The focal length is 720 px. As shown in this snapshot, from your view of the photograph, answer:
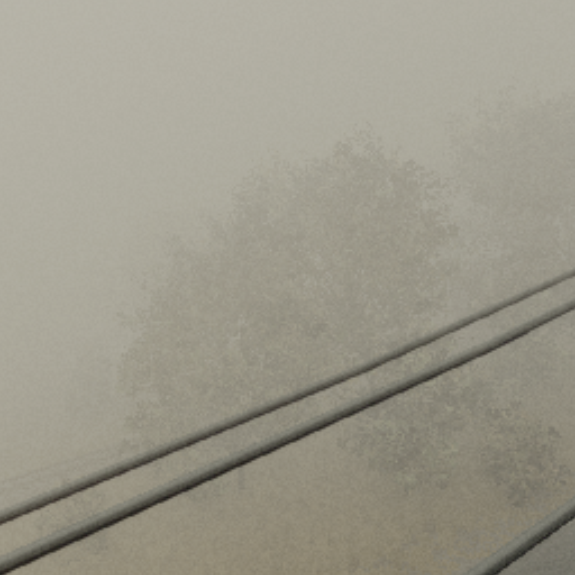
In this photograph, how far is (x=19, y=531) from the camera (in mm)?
34966

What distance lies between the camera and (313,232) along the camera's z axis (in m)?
33.5

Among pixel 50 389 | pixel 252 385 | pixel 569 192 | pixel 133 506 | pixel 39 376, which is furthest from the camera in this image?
pixel 39 376

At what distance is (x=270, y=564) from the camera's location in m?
29.3

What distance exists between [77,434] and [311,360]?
25.4 meters

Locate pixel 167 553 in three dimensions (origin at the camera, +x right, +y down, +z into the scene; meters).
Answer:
(-4.90, 9.94, 30.95)

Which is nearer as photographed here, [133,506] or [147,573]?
[133,506]

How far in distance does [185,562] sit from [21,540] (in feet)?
28.3

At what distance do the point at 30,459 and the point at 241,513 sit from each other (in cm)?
1553

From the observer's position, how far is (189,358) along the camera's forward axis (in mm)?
33224

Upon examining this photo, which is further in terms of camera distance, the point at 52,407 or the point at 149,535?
the point at 52,407

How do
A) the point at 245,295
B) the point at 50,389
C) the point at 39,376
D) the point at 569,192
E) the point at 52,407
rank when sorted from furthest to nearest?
1. the point at 39,376
2. the point at 50,389
3. the point at 52,407
4. the point at 569,192
5. the point at 245,295

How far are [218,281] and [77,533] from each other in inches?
1132

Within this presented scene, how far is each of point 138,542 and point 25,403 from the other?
109 feet

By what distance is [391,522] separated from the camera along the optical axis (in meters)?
30.2

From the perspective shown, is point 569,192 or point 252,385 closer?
point 252,385

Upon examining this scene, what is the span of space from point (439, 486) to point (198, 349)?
37.3 ft
